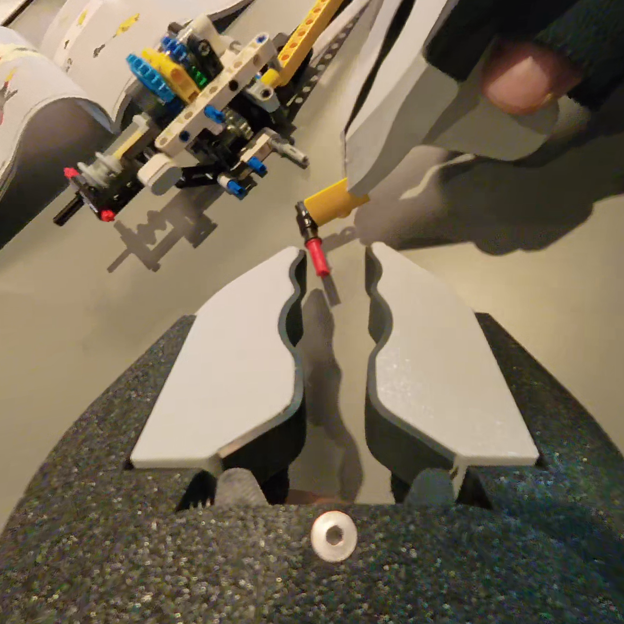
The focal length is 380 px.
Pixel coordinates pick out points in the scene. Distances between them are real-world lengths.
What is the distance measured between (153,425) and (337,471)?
0.294ft

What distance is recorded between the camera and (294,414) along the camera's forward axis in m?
0.073

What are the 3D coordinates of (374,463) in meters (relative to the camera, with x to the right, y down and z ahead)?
(0.023, 0.053, 0.140)

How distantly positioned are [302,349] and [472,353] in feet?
0.292

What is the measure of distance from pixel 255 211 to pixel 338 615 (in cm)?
16.9

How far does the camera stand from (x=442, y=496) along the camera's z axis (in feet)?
0.192

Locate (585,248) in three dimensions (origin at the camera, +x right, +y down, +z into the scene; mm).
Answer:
(103, -24, 134)

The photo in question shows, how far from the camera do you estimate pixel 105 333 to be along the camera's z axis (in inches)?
7.79

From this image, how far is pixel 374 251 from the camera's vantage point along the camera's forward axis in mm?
117

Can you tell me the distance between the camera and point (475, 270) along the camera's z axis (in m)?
0.145

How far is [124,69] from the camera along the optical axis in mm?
232

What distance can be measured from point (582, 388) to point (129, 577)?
135mm

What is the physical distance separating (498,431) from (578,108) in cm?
15.8

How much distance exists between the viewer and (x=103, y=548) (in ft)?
0.188

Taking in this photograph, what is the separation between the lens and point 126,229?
214 mm

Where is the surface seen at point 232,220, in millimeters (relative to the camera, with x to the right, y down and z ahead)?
(-39, -47, 192)

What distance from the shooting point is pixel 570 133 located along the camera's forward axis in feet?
0.480
